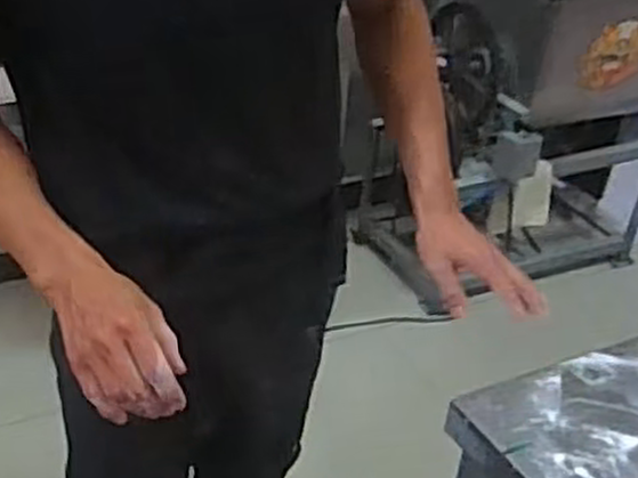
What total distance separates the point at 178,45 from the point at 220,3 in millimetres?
53

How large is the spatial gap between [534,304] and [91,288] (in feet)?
1.792

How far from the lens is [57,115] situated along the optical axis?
2.905 ft

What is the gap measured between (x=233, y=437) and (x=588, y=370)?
45.6cm

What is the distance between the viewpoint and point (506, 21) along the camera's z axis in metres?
2.484

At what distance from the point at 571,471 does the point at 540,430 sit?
0.213 ft

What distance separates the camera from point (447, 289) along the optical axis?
1.065 metres

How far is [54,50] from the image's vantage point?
0.830 metres

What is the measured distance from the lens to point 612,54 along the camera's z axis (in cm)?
247.8

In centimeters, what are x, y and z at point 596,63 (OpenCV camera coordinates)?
(71.6, -45.0, 248.8)

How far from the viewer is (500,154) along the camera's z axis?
2568 mm

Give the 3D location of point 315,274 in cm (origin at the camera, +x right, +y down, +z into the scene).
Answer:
(-0.7, 4.4, 105.8)

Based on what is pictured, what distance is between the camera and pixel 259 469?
1.227m

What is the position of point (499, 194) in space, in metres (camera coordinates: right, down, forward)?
(0.500, -0.116, 2.606)

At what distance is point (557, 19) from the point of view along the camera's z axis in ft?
7.927

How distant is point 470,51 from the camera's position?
2580 mm
